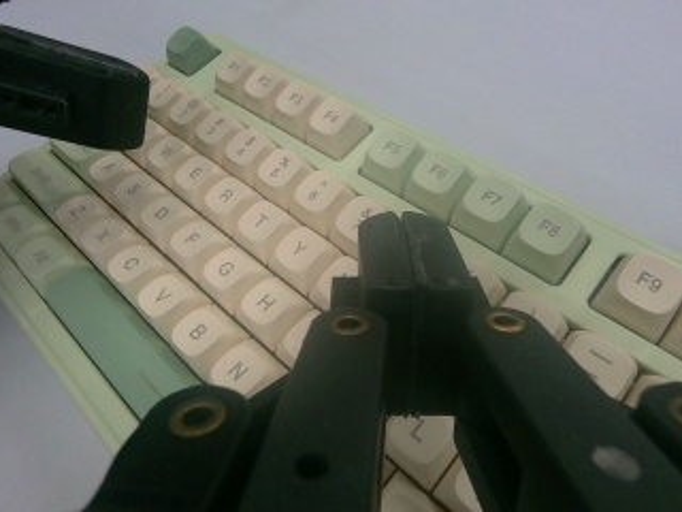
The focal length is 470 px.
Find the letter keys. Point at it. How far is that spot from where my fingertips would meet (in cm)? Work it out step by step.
Where the fingertips would meet: at (402, 282), depth: about 11.2 cm
Letter keys: at (267, 299), depth: about 13.7 cm
Forward = object depth - fingertip depth = 13.7 - 11.2 = 2.5 cm
Right of the fingertips: about -3.8 cm
Down from the fingertips: about 0.6 cm
Distance = sqrt(forward^2 + right^2 + down^2) = sqrt(2.5^2 + (-3.8)^2 + 0.6^2) = 4.6 cm
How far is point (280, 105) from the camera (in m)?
0.176
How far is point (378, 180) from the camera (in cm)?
15.8
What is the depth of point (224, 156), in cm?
17.2
